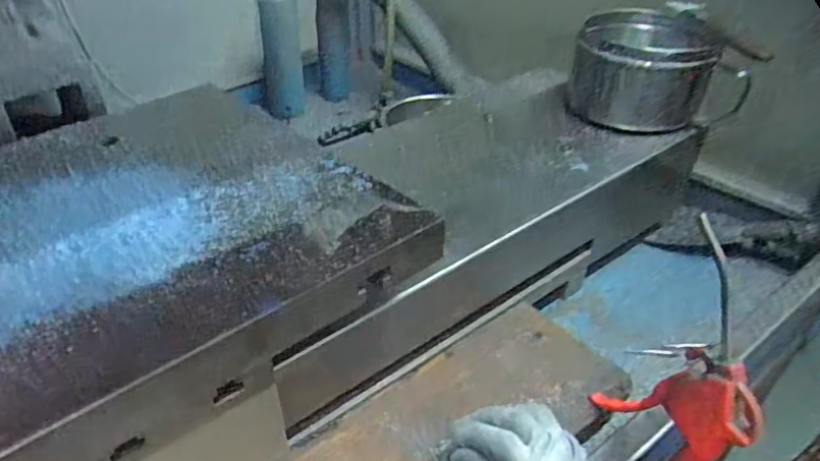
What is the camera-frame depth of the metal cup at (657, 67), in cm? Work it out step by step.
Edges: (567, 78), (771, 58)
Physical span across the line of sight ≈ 21.7 cm
Span in the image = √((771 - 567)² + (78 - 58)²) = 205 px
Focal length ≈ 580 px
Depth = focal length · physical span / span in the image = 580 · 21.7 / 205 = 61.4 cm
